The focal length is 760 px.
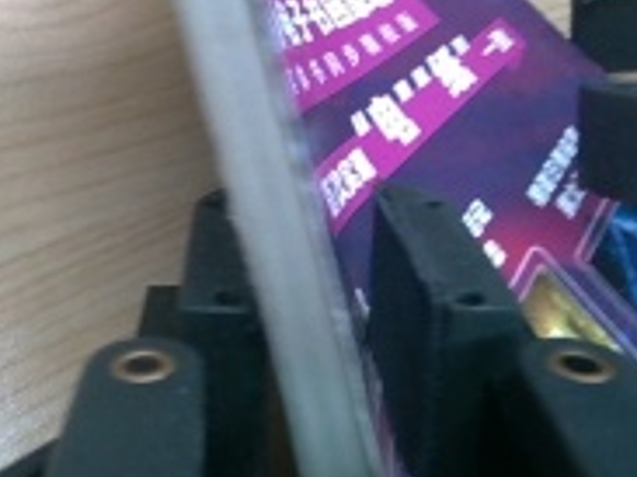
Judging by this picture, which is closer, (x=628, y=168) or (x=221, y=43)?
(x=221, y=43)

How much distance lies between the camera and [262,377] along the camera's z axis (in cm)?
7.7

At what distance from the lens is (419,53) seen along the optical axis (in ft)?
0.578

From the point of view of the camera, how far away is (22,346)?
0.109 metres

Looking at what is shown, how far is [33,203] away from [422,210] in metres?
0.064

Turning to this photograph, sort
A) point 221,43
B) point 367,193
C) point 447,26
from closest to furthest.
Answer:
point 221,43
point 367,193
point 447,26

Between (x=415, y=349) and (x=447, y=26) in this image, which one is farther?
(x=447, y=26)

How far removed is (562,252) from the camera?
153 mm

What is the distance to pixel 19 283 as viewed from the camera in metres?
0.113

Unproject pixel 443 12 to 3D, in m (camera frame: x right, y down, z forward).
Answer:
(0.031, -0.057, 0.191)

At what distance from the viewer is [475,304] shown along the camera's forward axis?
8.0 cm

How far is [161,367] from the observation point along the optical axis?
72 millimetres

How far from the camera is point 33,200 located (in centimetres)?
12.1

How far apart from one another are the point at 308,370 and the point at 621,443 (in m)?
0.028

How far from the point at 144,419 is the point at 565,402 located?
0.036 meters

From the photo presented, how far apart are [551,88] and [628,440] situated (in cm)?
14.4

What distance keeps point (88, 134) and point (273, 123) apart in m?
0.073

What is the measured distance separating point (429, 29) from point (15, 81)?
0.100 m

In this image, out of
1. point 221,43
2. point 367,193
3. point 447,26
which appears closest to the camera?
point 221,43

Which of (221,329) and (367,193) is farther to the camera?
(367,193)

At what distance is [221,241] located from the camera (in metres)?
0.087

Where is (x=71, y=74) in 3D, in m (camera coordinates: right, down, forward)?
(-0.047, -0.031, 0.137)

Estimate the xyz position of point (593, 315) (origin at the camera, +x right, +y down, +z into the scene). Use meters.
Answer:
(0.050, 0.014, 0.147)
